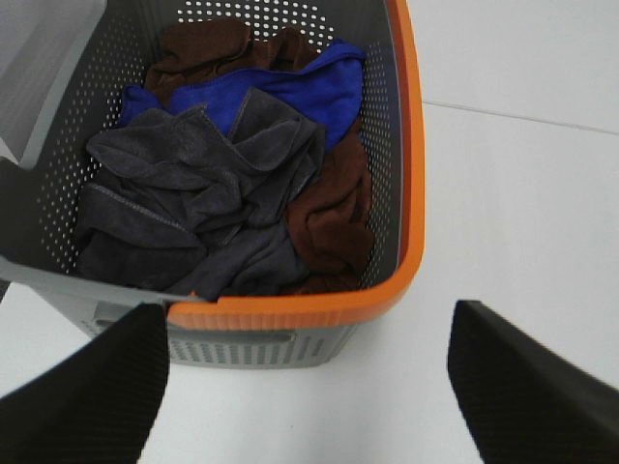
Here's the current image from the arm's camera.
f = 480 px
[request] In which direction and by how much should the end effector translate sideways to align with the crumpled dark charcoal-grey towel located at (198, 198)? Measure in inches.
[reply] Should be 3.4 in left.
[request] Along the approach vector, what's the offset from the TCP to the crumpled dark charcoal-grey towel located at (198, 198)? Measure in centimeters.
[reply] 27.4 cm forward.
